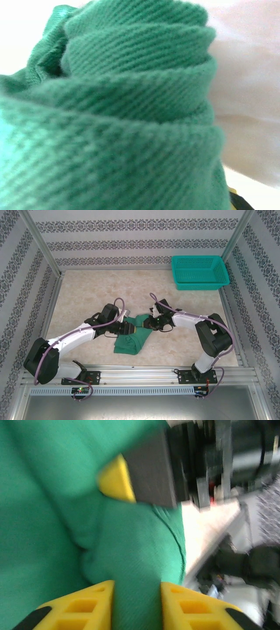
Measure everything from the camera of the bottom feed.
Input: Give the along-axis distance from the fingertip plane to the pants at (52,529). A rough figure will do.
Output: Roughly 7 cm.
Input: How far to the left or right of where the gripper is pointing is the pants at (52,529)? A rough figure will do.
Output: 8 cm left, more or less.
